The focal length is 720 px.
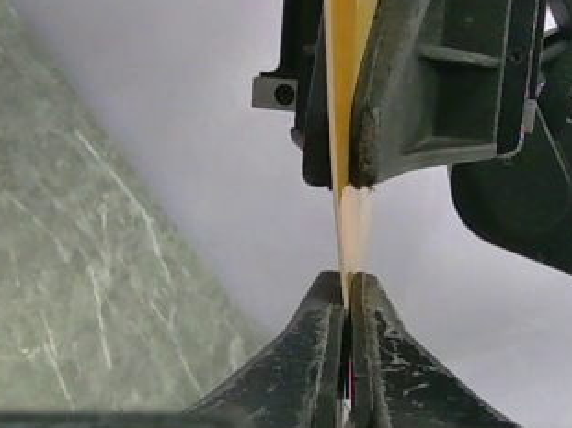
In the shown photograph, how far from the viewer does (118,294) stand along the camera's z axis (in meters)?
0.539

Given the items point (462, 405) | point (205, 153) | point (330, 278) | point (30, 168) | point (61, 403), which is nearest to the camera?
point (462, 405)

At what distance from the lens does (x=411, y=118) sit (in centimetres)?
15.4

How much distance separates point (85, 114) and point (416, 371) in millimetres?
597

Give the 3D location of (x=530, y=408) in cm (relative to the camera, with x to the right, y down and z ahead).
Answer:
(23.0, 18.4, 65.9)

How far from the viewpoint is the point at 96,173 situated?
1.991 ft

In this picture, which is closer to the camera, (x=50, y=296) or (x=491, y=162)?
(x=491, y=162)

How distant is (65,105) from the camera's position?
628mm

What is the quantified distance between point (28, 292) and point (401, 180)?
32.4 centimetres

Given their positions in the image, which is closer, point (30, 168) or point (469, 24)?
point (469, 24)

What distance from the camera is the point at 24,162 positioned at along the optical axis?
0.540 metres

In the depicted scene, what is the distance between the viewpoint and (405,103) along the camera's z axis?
148 mm

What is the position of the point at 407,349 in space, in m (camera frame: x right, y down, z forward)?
(0.017, 0.019, 0.102)

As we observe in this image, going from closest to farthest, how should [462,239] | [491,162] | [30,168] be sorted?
[491,162] < [30,168] < [462,239]

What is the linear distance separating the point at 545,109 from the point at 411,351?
0.187 metres

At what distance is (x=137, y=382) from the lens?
1.634 feet

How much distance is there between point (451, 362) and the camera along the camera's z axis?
669mm

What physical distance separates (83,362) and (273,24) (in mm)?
334

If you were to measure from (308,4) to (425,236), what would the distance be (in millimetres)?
466

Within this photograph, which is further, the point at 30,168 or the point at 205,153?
the point at 205,153

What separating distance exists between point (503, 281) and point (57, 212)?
14.91 inches

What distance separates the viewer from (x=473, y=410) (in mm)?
80

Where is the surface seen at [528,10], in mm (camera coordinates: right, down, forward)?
(63, -53, 181)
